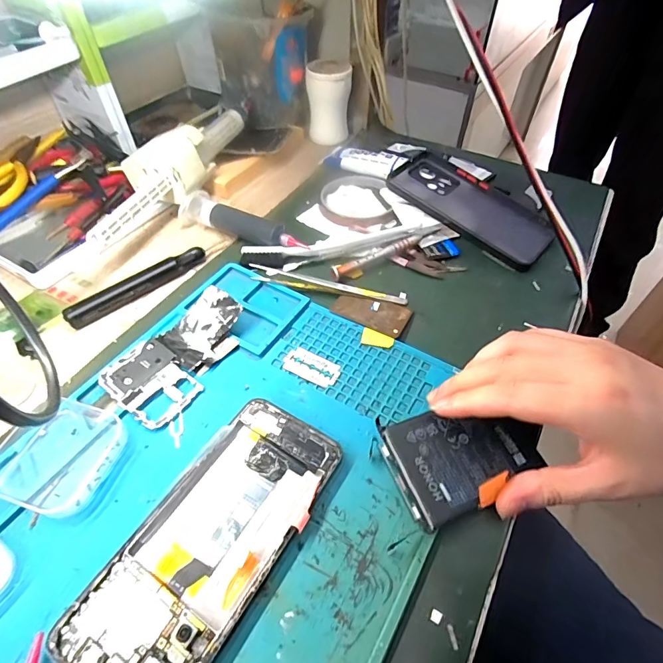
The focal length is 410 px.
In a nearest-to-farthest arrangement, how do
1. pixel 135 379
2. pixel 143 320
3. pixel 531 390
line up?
pixel 531 390 < pixel 135 379 < pixel 143 320

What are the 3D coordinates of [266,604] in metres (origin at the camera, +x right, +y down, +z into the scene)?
(-0.033, 0.140, 0.209)

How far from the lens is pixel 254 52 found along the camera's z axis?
17.99 inches

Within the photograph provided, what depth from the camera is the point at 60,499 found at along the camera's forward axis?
9.29 inches

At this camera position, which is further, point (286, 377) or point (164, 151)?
point (164, 151)

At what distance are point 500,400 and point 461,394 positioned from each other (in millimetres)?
25

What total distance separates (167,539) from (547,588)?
0.418 metres

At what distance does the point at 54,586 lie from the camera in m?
0.213

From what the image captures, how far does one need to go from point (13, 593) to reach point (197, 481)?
0.331 feet

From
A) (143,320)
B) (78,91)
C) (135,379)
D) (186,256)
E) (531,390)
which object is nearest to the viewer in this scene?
(531,390)

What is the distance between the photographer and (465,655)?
0.646ft

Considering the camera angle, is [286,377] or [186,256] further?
[186,256]

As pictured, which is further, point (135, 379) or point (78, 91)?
point (78, 91)

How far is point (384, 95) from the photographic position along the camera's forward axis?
49.5 centimetres

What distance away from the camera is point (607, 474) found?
21.7 centimetres

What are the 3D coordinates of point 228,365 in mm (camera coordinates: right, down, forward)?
(-76, 25, 303)

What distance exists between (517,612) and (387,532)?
0.991 ft

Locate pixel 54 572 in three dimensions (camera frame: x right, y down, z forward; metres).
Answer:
(-0.147, 0.128, 0.217)

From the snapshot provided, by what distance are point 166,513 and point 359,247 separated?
0.265m

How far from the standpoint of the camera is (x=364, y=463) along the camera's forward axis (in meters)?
0.255

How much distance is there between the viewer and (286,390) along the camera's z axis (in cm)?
28.9

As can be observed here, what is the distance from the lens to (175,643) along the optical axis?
193mm

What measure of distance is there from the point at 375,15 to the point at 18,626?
1.781ft
